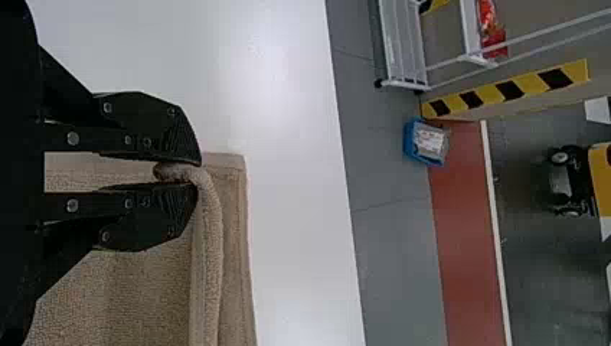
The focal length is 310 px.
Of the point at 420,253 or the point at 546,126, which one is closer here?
the point at 420,253

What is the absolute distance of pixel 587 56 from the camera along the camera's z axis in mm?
1343

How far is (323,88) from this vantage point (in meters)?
0.382

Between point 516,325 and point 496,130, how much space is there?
5.536 ft

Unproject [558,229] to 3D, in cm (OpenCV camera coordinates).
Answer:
(294.8, 67.9, 360.2)

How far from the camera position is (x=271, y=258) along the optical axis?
12.51 inches

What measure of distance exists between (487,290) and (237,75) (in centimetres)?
268.0

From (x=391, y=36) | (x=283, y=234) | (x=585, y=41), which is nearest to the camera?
(x=283, y=234)

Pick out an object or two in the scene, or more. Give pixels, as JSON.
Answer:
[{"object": "towel", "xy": [130, 287]}]

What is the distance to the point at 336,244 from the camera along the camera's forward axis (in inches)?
14.66

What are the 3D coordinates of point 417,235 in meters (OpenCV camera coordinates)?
(0.658, 0.377, 1.836)

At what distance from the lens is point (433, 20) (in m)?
1.870

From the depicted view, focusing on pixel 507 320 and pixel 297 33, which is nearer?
pixel 297 33

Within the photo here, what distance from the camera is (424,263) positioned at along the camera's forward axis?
1858 mm

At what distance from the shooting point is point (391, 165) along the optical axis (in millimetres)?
1743

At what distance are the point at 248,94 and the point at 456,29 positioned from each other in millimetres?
1857

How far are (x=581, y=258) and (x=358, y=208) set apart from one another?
4.300 meters

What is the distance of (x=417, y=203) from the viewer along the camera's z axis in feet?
6.121
